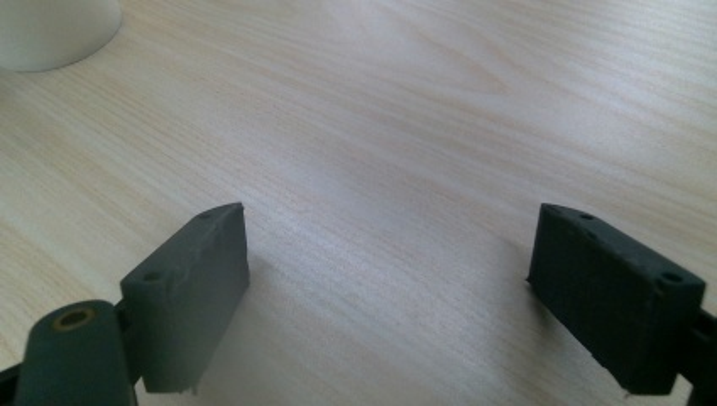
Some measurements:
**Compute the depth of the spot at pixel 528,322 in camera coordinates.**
about 10.0 cm

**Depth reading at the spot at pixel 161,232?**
about 11.1 cm

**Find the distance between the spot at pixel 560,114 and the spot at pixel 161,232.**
about 14.3 cm

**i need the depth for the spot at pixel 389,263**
about 10.8 cm

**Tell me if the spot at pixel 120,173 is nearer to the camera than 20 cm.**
yes

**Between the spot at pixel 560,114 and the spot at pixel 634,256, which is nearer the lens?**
the spot at pixel 634,256

